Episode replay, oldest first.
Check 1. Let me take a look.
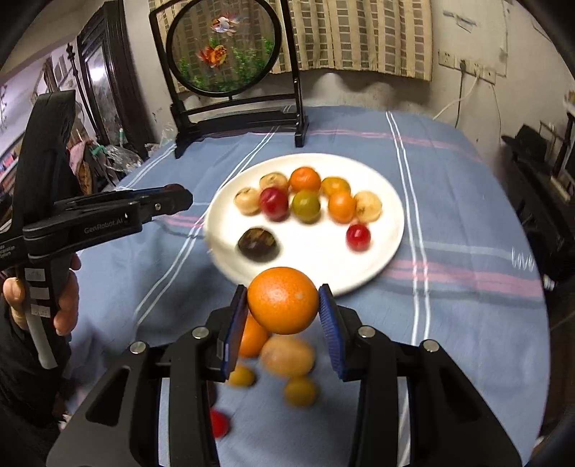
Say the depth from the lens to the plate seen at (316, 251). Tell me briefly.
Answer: 25.7 cm.
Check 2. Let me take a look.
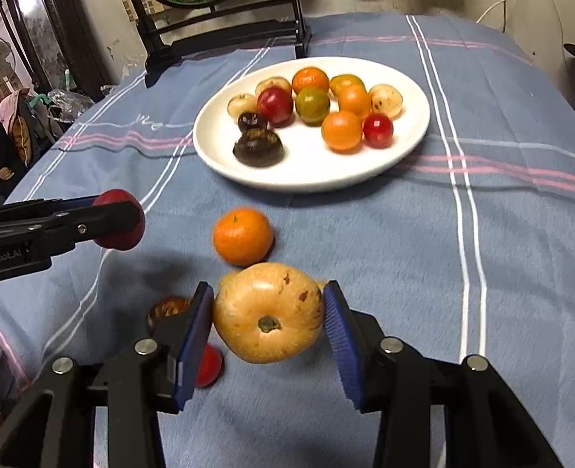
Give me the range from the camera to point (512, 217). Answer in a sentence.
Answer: The depth is 19.1 cm.
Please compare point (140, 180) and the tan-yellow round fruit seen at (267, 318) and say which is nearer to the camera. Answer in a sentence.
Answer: The tan-yellow round fruit seen at (267, 318) is nearer the lens.
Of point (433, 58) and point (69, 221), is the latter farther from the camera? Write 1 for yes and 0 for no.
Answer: 0
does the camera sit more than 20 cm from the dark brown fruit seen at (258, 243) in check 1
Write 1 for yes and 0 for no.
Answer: 1
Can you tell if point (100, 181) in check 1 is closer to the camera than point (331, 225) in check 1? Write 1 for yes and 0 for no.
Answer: 0
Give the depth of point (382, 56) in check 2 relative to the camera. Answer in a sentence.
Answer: That's 38.6 cm.
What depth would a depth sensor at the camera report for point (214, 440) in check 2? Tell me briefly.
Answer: 14.7 cm, roughly.
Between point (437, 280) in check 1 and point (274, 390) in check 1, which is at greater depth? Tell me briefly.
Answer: Point (437, 280) in check 1.
